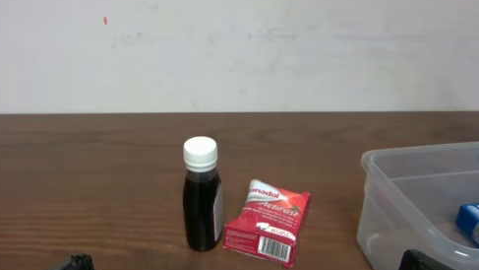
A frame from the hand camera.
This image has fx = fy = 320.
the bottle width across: 4 centimetres
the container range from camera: 31 centimetres
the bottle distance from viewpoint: 29 centimetres
